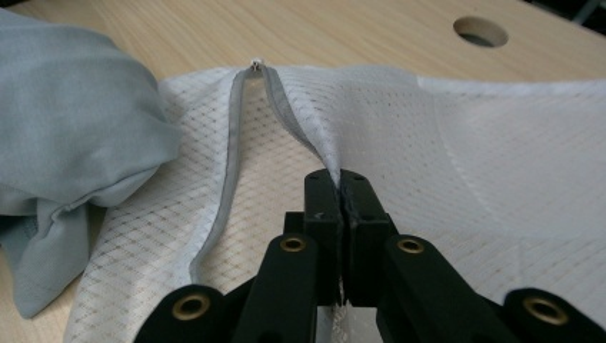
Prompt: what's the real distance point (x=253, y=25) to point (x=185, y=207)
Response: About 188 mm

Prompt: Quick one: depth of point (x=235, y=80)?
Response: About 188 mm

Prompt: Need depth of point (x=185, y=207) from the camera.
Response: About 163 mm

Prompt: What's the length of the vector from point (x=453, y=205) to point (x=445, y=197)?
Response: About 6 mm

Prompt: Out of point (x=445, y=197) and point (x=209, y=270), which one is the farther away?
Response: Point (x=445, y=197)

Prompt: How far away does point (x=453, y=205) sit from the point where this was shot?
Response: About 178 mm

